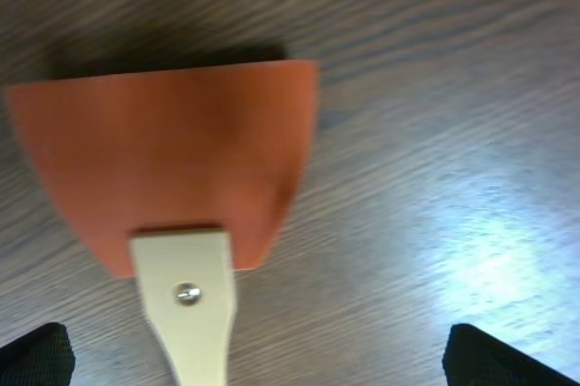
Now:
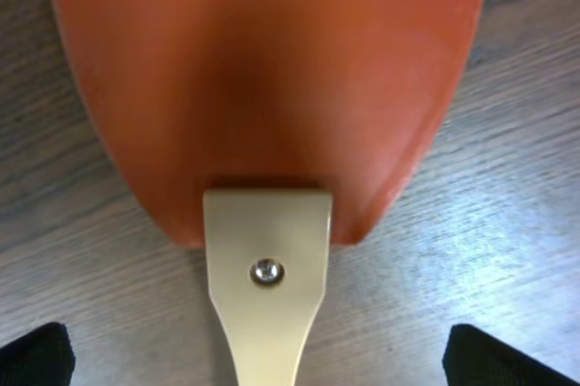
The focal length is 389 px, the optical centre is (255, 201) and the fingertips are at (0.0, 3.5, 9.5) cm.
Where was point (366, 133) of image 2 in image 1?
[245, 185]
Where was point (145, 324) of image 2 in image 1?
[108, 338]
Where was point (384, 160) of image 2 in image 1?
[266, 203]
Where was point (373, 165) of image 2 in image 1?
[258, 208]
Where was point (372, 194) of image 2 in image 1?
[260, 229]
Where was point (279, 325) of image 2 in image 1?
[203, 334]
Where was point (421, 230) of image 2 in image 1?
[316, 252]
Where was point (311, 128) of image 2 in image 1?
[203, 185]
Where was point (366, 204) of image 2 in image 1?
[257, 237]
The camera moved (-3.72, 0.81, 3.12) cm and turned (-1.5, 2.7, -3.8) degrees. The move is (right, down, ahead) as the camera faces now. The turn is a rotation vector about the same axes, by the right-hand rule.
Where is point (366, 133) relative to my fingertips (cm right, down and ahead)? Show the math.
In image 1: (245, 185)
Lens distortion: small
Corrected for the turn = (245, 185) rotated by (1.5, -2.7, 3.8) degrees = (228, 174)
Shift in x = 228 − 366 = -138 px
Pixels from centre = 228 − 255 = -27 px
Depth = (focal length × move right − pixels from centre × move ahead) / shift = (389 × (-3.72) − (-27) × 3.12) / (-138) = (-1447.08 − (-84.24)) / (-138) = -1362.84 / (-138) = 9.9 cm
Right of the camera = (x − centre x) × depth / focal length = (366 − 255) × 9.9 / 389 = 2.8 cm
Down from the camera = (y − centre y) × depth / focal length = (133 − 201) × 9.9 / 389 = -1.7 cm
Offset = (right, down, depth) − fingertips = (2.8, -1.7, 9.9) − (0.0, 3.5, 9.5) = (2.8, -5.2, 0.4) cm
Would the fingertips close on that exact spot? no
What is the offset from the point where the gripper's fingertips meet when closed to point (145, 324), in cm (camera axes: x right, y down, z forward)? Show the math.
In image 1: (108, 338)
Lens distortion: small
Corrected for the turn = (108, 338) rotated by (1.5, -2.7, 3.8) degrees = (79, 319)
Shift in x = 79 − 145 = -66 px
Pixels from centre = 79 − 255 = -176 px
Depth = (focal length × move right − pixels from centre × move ahead) / shift = (389 × (-3.72) − (-176) × 3.12) / (-66) = (-1447.08 − (-549.12)) / (-66) = -897.96 / (-66) = 13.6 cm
Right of the camera = (x − centre x) × depth / focal length = (145 − 255) × 13.6 / 389 = -3.8 cm
Down from the camera = (y − centre y) × depth / focal length = (324 − 201) × 13.6 / 389 = 4.3 cm
Offset = (right, down, depth) − fingertips = (-3.8, 4.3, 13.6) − (0.0, 3.5, 9.5) = (-3.8, 0.8, 4.1) cm
Would the fingertips close on that exact spot? no
